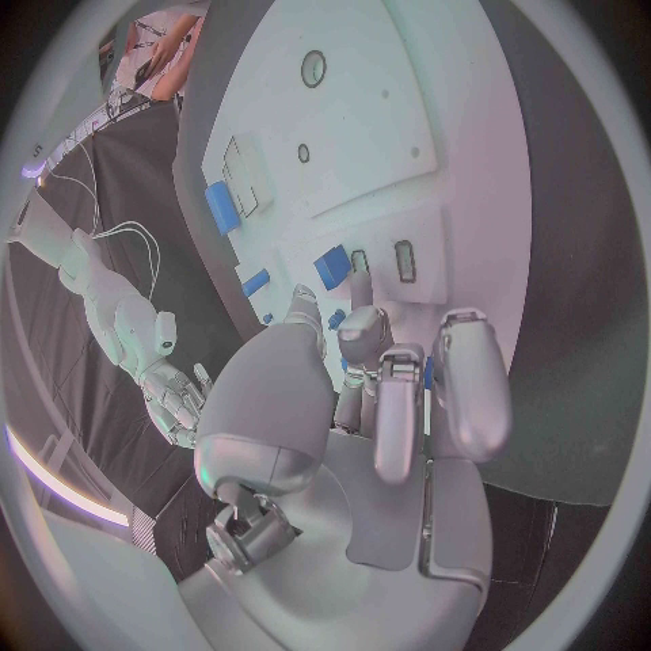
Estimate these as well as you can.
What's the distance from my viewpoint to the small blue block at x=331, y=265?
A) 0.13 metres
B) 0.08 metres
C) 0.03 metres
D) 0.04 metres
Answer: A
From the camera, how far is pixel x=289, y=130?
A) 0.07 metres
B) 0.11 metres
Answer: B
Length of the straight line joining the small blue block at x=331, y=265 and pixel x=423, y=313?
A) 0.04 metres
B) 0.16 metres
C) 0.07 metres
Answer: C
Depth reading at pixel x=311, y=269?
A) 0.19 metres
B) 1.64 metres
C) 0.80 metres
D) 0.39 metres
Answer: A
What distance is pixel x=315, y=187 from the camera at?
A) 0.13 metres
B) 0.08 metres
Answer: A
